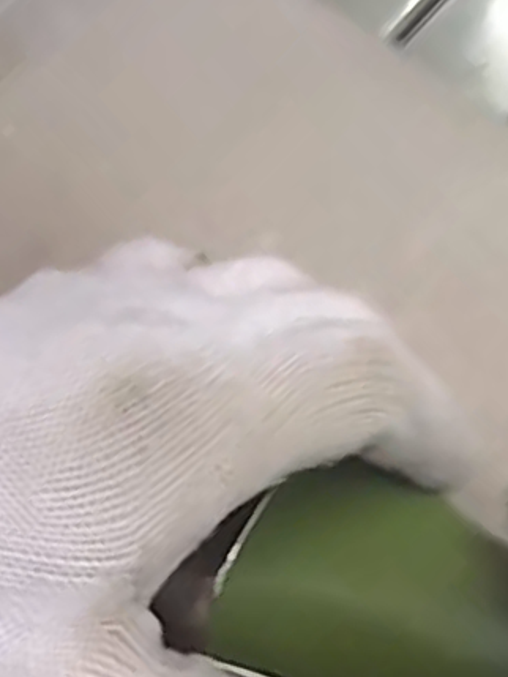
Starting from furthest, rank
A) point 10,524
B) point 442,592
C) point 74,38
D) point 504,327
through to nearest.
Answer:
point 74,38 → point 504,327 → point 442,592 → point 10,524

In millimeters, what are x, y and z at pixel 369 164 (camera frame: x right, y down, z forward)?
(37, -55, 290)

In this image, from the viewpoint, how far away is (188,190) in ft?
0.963

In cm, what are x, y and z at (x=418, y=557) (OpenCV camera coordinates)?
(3.8, 5.0, 21.1)

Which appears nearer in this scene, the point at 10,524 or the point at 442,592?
the point at 10,524

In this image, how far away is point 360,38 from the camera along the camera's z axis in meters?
0.303

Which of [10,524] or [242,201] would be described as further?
[242,201]

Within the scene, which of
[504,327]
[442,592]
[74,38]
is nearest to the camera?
[442,592]

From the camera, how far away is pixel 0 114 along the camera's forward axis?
0.300m

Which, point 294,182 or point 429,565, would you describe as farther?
point 294,182

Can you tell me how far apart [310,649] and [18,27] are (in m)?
0.221

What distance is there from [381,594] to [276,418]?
0.061 metres

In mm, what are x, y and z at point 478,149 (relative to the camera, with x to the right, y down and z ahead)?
(72, -60, 290)

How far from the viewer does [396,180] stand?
28.8 cm

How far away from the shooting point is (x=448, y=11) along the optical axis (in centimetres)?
36.2

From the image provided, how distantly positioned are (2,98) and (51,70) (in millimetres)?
19

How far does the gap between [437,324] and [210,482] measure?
0.126 meters

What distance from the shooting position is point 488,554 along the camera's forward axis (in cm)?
20.9

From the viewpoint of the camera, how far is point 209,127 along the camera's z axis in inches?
11.69

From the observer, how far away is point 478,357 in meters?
0.273

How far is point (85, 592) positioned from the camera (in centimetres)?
16.5

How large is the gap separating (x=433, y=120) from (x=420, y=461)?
13.3cm

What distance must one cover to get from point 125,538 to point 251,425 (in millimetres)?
30
